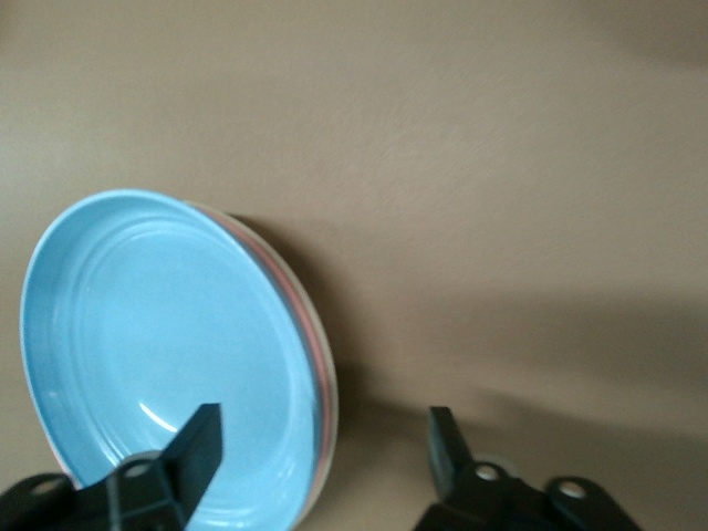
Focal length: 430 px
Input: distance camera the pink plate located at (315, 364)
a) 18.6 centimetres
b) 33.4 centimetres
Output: a
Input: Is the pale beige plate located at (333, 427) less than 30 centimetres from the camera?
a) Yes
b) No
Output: a
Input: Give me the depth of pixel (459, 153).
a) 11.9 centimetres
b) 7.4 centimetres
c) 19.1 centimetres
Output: c
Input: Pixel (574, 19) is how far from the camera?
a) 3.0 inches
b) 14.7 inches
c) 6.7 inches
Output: c
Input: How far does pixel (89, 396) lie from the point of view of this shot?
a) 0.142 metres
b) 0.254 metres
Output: b
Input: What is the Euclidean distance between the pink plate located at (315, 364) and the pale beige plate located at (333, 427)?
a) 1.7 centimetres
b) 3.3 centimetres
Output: b
